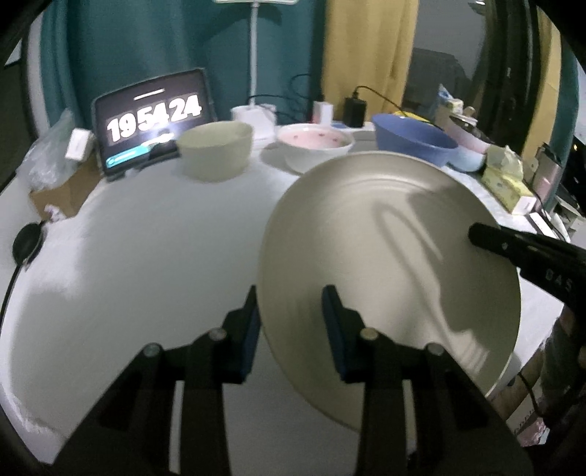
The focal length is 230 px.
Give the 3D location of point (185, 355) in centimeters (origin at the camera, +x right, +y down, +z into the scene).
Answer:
(-4.0, 4.5, 7.0)

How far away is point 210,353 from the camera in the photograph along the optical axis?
66mm

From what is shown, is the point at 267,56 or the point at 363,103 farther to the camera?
the point at 363,103

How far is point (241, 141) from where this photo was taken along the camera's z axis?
28.4 cm

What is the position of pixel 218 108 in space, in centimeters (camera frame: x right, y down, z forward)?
(-16.2, -28.7, 42.6)

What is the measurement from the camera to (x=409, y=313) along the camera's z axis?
0.411ft

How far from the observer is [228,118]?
0.446 metres

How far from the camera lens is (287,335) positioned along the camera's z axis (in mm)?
104

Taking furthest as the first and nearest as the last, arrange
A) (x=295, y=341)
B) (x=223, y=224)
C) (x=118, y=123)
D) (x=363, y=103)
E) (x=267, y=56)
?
1. (x=363, y=103)
2. (x=267, y=56)
3. (x=118, y=123)
4. (x=223, y=224)
5. (x=295, y=341)

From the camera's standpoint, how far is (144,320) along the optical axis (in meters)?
0.161

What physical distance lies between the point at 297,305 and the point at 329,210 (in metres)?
0.072

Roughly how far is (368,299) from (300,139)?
1.043 ft

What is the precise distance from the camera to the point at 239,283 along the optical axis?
0.197m

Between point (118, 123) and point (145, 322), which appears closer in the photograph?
point (145, 322)

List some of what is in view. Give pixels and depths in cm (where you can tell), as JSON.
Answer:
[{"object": "black cable puck", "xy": [28, 245]}, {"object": "cardboard box", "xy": [59, 190]}, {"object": "large cream plate", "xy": [388, 264], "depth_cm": 14.4}, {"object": "cream bowl", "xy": [216, 150], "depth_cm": 27.1}, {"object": "tablet clock", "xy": [154, 121], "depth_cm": 33.4}]

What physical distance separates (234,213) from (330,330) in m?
0.206

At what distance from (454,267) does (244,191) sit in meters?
0.266

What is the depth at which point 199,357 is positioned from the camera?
0.063 metres
